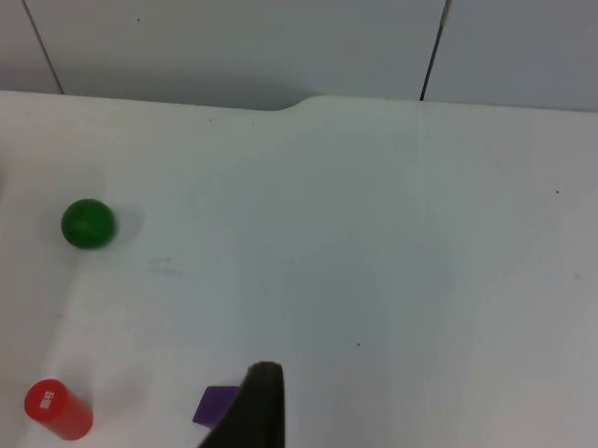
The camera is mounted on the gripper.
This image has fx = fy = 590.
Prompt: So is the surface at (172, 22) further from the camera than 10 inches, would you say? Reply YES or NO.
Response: YES

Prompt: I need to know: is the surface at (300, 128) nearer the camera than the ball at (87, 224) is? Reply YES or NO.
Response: NO

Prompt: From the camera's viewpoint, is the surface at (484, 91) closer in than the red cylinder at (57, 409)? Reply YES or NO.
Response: NO

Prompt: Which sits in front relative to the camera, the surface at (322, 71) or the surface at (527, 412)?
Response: Closer: the surface at (527, 412)

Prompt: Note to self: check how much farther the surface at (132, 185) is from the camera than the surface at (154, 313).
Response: 3.0 inches behind.

